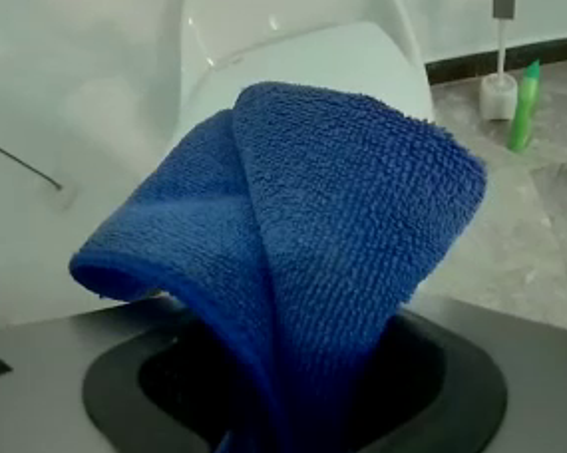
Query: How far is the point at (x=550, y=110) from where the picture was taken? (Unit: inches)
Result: 24.4 inches
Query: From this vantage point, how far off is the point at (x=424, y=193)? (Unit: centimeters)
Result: 7.0 centimeters
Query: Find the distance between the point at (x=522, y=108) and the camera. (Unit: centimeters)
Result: 52.1 centimeters
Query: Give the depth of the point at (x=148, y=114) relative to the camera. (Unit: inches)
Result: 34.0 inches
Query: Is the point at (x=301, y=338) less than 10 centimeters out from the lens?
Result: Yep
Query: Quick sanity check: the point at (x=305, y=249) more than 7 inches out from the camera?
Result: Nope
